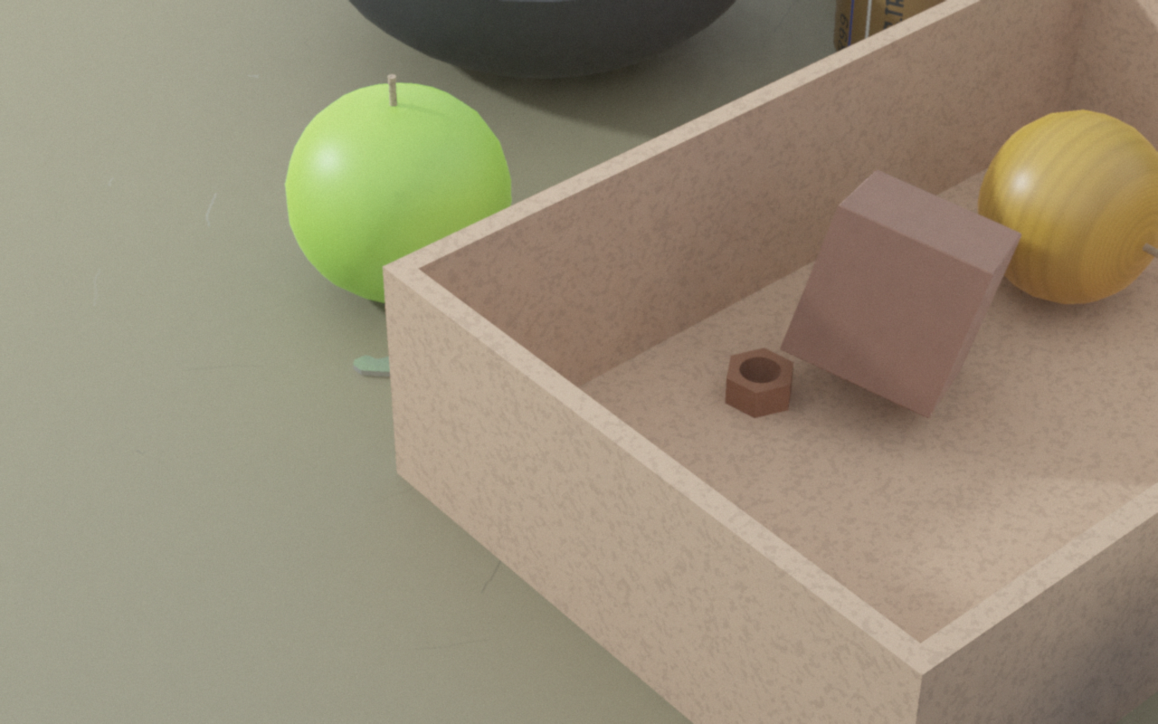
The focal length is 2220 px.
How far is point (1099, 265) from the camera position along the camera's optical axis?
68.1 cm

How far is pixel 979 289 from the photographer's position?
2.061 ft

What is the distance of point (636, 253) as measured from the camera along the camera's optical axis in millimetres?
668

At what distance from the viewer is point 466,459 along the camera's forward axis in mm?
617

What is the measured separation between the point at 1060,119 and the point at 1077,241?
1.60 inches

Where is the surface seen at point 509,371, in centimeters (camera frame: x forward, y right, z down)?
(57.7, -1.8, 0.2)

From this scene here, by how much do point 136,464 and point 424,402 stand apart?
0.097 meters

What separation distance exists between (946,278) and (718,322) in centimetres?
9.7

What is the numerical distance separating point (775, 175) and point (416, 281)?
5.71 inches

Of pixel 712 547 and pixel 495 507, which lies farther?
pixel 495 507

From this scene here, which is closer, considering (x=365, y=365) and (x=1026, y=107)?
(x=365, y=365)

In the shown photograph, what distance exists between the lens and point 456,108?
0.697 meters

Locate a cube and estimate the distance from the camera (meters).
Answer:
(899, 291), 0.637 meters

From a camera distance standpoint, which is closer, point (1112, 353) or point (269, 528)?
point (269, 528)

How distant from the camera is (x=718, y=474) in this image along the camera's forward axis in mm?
650

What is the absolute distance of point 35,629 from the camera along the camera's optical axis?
60.5 cm

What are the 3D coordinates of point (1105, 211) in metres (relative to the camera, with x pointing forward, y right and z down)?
(0.674, 0.159, -0.046)

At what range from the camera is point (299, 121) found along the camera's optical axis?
0.806 m
